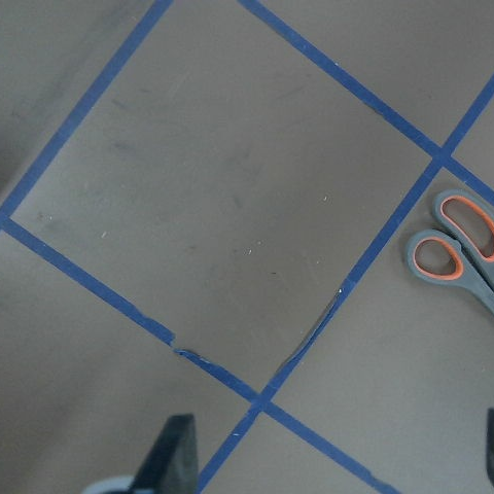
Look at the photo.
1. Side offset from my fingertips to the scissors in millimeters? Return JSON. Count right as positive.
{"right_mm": 126}
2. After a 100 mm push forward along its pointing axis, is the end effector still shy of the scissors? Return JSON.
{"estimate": true}
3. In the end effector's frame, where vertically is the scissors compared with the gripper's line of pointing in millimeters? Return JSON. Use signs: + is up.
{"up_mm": 16}
